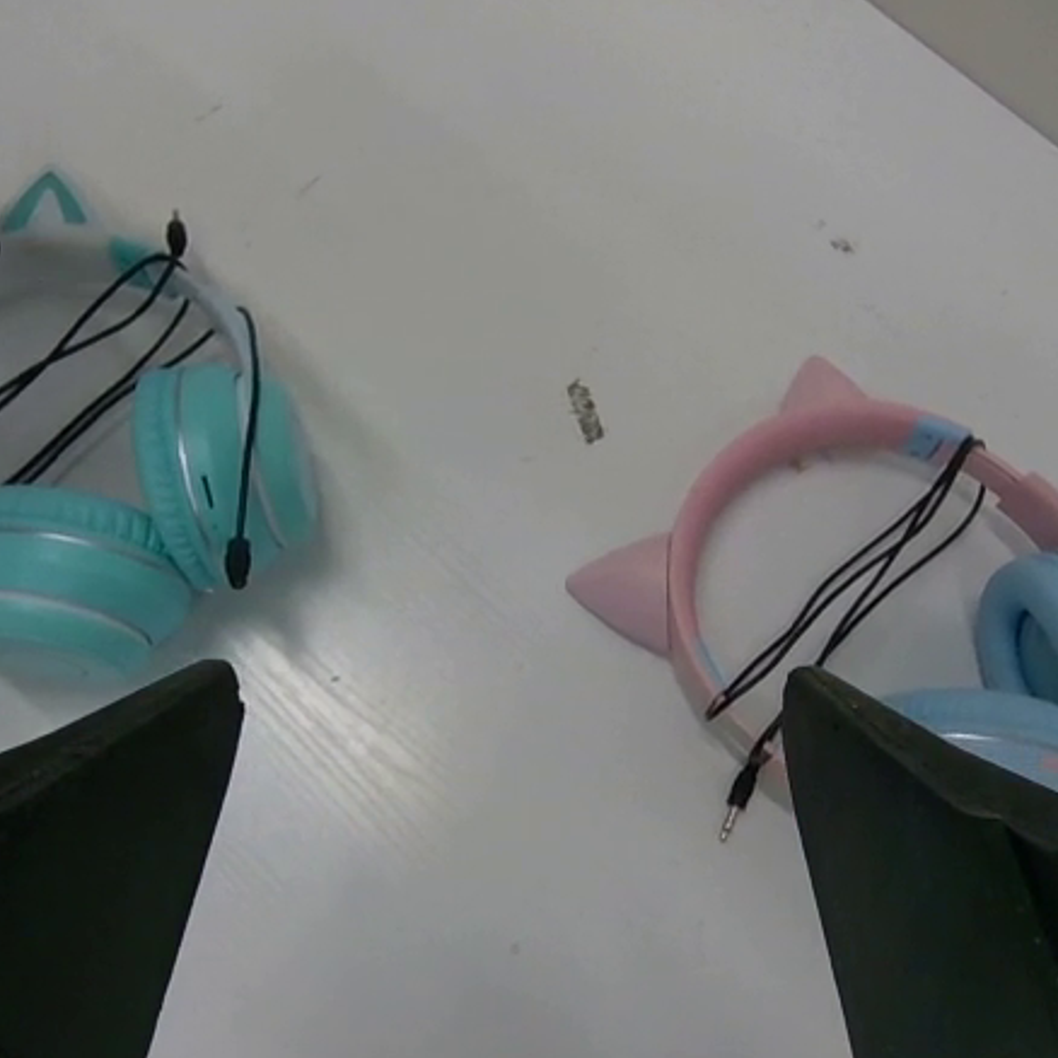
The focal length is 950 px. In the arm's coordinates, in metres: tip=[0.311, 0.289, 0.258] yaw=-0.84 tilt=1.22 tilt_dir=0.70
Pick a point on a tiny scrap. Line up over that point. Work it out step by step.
Tiny scrap: at (585, 411)
Where the gripper would land: (471, 819)
Gap right in the picture: about 0.046 m
Gap up in the picture: about 0.180 m
Picture right, in the arm's axes = (cos(yaw), sin(yaw)) = (cos(-0.84), sin(-0.84)) = (0.667, -0.745)
Picture up, in the arm's axes = (-sin(yaw), cos(yaw)) = (0.745, 0.667)
Move = gap right * picture right + gap up * picture up = 0.046 * (0.667, -0.745) + 0.180 * (0.745, 0.667) = (0.165, 0.086) m
Goal = tip + move = (0.311, 0.289) + (0.165, 0.086) = (0.476, 0.375) m
Distance to move = sqrt(0.165^2 + 0.086^2) = 0.186 m
Lined up before moving (within 0.02 m)? 0.186 >= 0.02, so no
